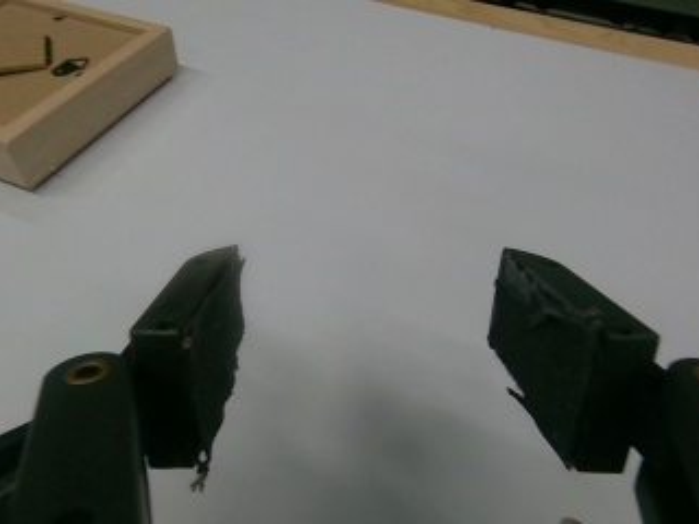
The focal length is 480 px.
Q1. Are the camera and the surface at (x=132, y=398) less than 10 cm apart? (Y/N)
A1. Y

Q2. Camera-to-surface at (x=481, y=199) range?
A2. 23.2 cm

Q3. Is the surface at (x=153, y=258) nearer to the camera than the surface at (x=558, y=230), or the other way round?
A3. the surface at (x=153, y=258)

Q4. Answer this for the image: the surface at (x=191, y=385) closer to the camera than the surface at (x=387, y=217)? (Y/N)
A4. Y

Q5. Checking: how far is the surface at (x=492, y=265) from my camera right now?
A5. 20.6 cm

Q6. I'm wondering how far the surface at (x=191, y=385) is from the surface at (x=558, y=230).
A6. 19.7 cm

Q7. Judging from the image, how far is the surface at (x=481, y=199) from the surface at (x=387, y=217)?
A7. 4.9 cm

